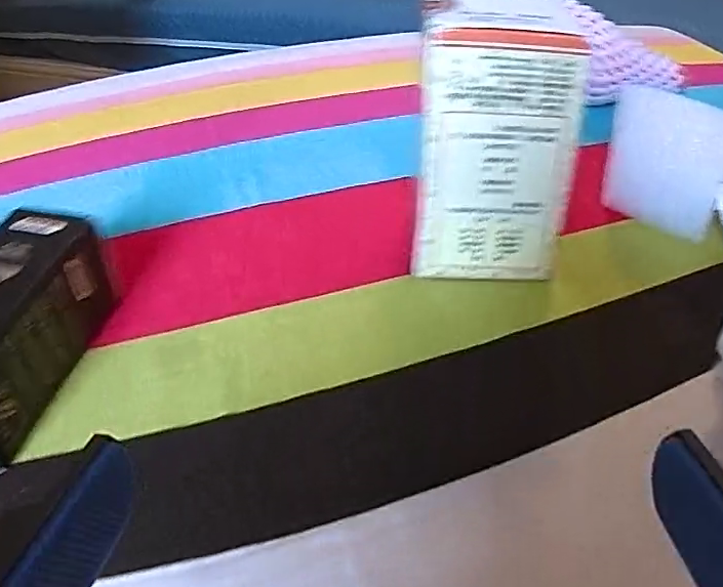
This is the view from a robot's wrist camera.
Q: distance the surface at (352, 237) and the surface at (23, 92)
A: 65.3 in
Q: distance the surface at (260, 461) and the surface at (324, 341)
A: 2.1 in
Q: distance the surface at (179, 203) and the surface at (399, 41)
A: 9.9 in
